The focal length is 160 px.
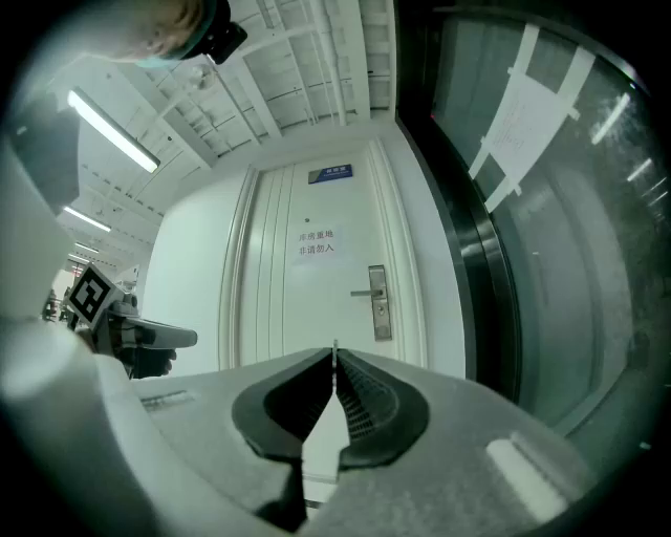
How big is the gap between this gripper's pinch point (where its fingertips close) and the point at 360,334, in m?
0.613

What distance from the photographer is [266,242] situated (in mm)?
880

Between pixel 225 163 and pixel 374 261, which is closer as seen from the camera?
pixel 374 261

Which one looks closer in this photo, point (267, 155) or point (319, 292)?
point (319, 292)

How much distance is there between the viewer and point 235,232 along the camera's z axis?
2.927ft

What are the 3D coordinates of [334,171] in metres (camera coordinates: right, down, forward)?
(-0.013, -0.623, 0.932)

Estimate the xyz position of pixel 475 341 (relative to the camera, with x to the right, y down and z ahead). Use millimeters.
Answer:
(546, 292, 468)

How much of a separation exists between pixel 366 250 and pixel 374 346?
0.446 m

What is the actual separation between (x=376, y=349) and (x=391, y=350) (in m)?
0.064

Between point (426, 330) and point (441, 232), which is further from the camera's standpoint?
point (441, 232)

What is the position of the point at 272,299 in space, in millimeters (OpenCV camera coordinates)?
(-338, 168, 779)

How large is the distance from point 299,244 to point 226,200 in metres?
0.782

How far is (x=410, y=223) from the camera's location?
71.7 centimetres

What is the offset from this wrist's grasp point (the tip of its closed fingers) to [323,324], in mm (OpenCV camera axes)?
(-55, 211, 593)

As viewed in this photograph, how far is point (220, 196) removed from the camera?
106.2 cm

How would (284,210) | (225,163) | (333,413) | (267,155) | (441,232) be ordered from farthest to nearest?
(225,163)
(267,155)
(284,210)
(441,232)
(333,413)

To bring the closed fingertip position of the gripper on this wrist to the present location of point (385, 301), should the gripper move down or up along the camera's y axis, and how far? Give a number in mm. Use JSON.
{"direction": "down", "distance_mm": 98}

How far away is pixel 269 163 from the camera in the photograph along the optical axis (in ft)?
3.453

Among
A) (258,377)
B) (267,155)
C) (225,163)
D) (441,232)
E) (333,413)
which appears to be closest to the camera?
(258,377)

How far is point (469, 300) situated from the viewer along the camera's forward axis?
524 mm

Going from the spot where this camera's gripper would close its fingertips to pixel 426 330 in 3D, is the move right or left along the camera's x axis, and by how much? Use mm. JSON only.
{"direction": "right", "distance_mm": 376}

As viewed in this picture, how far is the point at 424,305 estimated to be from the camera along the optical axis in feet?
1.993

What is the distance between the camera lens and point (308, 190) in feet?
3.048

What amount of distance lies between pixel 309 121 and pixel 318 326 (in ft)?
5.468

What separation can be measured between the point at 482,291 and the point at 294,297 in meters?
0.847

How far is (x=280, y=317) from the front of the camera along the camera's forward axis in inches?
29.38

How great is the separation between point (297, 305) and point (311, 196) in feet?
2.109
